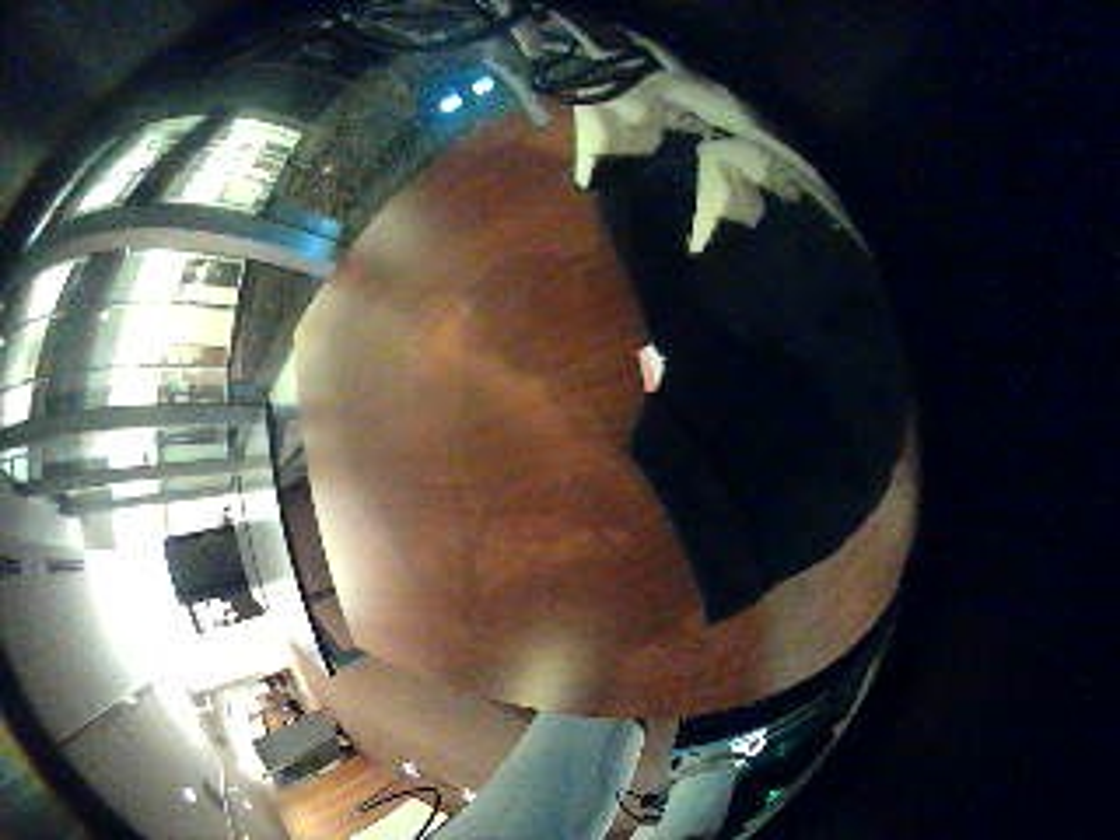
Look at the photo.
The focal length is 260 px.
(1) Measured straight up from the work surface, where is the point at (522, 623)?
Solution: 0.0 cm
